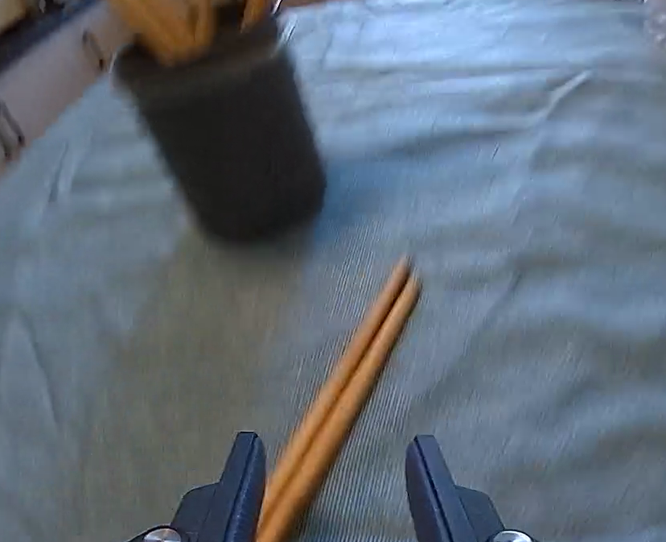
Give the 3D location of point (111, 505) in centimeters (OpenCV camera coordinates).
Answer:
(-8.3, 8.5, 15.6)

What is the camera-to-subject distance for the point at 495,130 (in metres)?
0.255

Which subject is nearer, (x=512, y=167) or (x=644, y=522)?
(x=644, y=522)

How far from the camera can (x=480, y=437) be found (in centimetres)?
14.4

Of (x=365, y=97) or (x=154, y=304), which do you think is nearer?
(x=154, y=304)

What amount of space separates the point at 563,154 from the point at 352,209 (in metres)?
0.113

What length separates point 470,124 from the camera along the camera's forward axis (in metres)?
0.263

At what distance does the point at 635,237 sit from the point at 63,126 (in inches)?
20.33

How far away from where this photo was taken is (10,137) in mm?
991

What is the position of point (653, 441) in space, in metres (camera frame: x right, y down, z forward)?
(0.102, 0.051, 0.126)

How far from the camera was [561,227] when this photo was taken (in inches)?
7.72

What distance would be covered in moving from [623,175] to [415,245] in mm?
113

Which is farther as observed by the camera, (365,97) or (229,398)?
(365,97)

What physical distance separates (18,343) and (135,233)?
0.093 m

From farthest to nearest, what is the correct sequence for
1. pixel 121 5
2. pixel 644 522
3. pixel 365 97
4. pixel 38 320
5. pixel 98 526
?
pixel 365 97
pixel 38 320
pixel 121 5
pixel 98 526
pixel 644 522

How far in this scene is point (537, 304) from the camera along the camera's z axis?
173 millimetres

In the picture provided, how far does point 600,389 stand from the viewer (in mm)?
144

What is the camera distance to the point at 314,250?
0.223 m

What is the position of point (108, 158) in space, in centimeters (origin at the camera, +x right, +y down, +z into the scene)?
(-17.7, -9.2, 35.7)

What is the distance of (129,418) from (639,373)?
19.3cm

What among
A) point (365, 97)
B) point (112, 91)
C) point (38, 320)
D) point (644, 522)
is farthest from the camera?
point (112, 91)

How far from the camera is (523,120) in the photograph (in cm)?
25.7

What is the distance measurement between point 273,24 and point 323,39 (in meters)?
0.252
